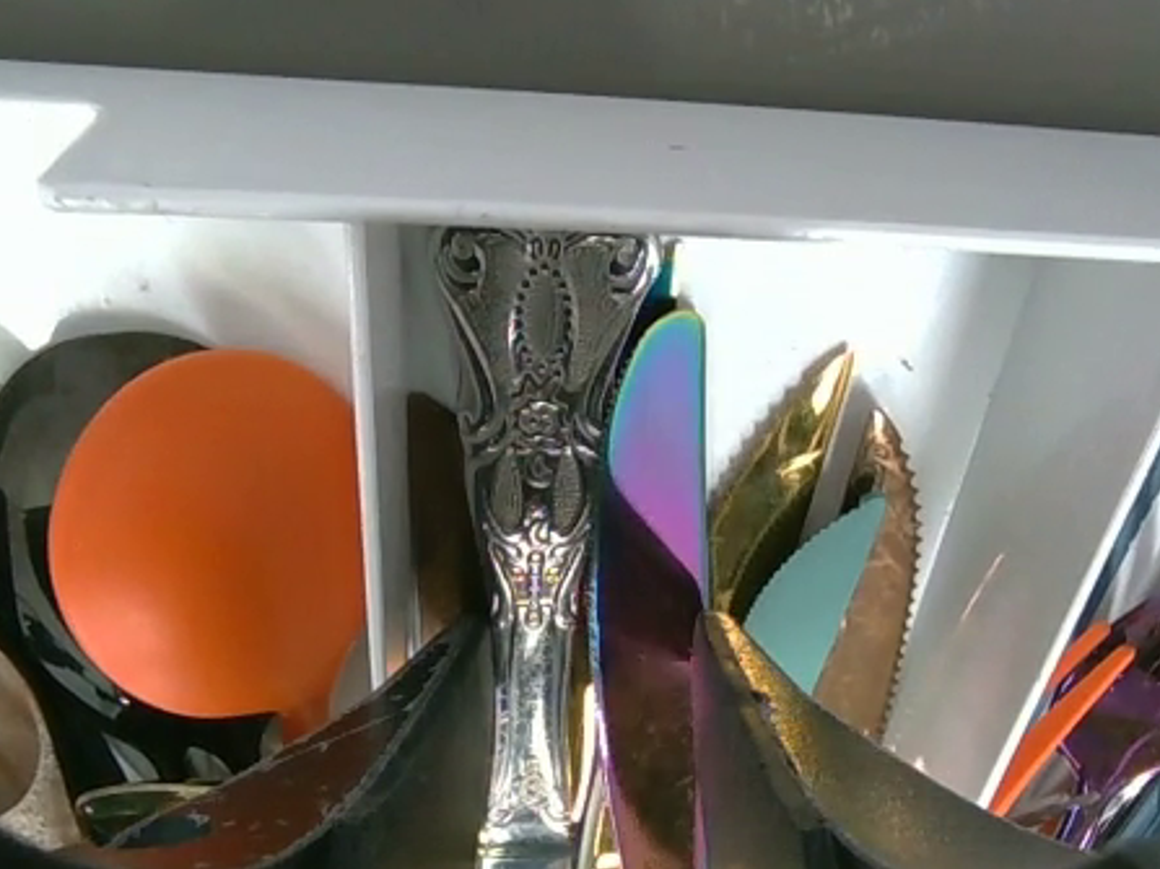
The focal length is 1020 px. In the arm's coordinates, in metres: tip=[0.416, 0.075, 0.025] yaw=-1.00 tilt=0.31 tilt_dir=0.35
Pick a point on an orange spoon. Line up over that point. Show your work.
Orange spoon: pixel (208, 496)
Spot straight below the gripper: (589, 631)
Offset right in the image: about -0.042 m
Offset up in the image: about 0.036 m
Image right, in the arm's axes = (cos(yaw), sin(yaw)) = (cos(-1.00), sin(-1.00)) = (0.540, -0.841)
Image up, in the arm's axes = (-sin(yaw), cos(yaw)) = (0.841, 0.540)
Move = offset right * image right + offset up * image up = -0.042 * (0.540, -0.841) + 0.036 * (0.841, 0.540) = (0.008, 0.055) m
Target = tip + move = (0.416, 0.075) + (0.008, 0.055) = (0.424, 0.130) m
Distance to move = sqrt(0.008^2 + 0.055^2) = 0.056 m
Lined up already (within 0.02 m)? 0.056 >= 0.02, so no
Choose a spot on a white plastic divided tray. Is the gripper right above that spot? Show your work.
White plastic divided tray: pixel (1034, 289)
Spot straight below the gripper: (589, 631)
Offset right in the image: about 0.056 m
Offset up in the image: about 0.051 m
Image right, in the arm's axes = (cos(yaw), sin(yaw)) = (cos(-1.00), sin(-1.00)) = (0.540, -0.841)
Image up, in the arm's axes = (-sin(yaw), cos(yaw)) = (0.841, 0.540)
Move = offset right * image right + offset up * image up = 0.056 * (0.540, -0.841) + 0.051 * (0.841, 0.540) = (0.073, -0.020) m
Target = tip + move = (0.416, 0.075) + (0.073, -0.020) = (0.489, 0.055) m
Distance to move = sqrt(0.073^2 + (-0.020)^2) = 0.076 m
Lined up (within 0.02 m)? 0.076 >= 0.02, so no
